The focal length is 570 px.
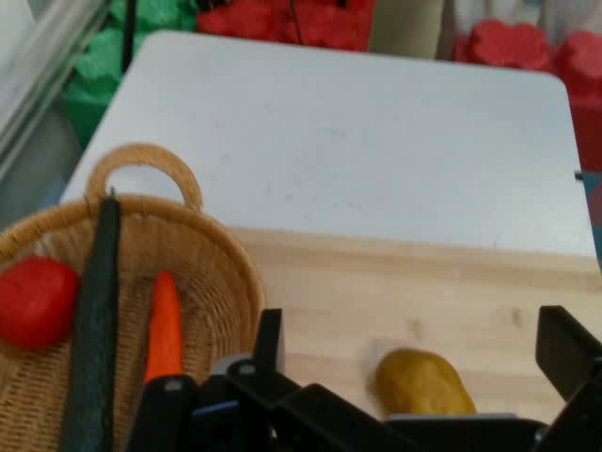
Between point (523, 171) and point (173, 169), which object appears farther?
point (523, 171)

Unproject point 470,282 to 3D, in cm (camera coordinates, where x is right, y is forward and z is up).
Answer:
(16.8, 56.9, -5.6)

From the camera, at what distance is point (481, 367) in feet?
1.688

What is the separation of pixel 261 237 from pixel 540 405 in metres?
0.303

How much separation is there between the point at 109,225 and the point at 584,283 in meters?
0.459

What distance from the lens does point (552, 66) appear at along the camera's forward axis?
3.591 ft

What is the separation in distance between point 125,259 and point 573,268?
0.445 m

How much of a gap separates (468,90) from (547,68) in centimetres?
41.6

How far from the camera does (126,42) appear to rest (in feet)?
2.898

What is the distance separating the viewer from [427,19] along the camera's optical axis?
4.214 ft

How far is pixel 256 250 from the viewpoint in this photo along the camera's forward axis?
1.922 feet

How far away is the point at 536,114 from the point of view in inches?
28.69

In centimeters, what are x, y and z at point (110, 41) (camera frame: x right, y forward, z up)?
(-29.9, 90.1, 28.8)

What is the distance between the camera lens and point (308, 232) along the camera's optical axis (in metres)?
0.604

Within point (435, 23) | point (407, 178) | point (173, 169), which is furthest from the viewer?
point (435, 23)

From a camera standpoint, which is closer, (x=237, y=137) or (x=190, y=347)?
(x=190, y=347)

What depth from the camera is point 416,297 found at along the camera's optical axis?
55.7 centimetres

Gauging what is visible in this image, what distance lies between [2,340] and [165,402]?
18.27 inches

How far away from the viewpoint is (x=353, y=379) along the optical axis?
504mm

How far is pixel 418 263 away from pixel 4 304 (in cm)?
37.8

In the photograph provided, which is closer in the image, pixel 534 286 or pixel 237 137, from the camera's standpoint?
pixel 534 286

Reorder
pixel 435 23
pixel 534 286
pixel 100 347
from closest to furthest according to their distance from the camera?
pixel 100 347, pixel 534 286, pixel 435 23

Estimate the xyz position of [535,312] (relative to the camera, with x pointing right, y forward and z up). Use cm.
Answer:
(22.5, 55.0, -8.3)
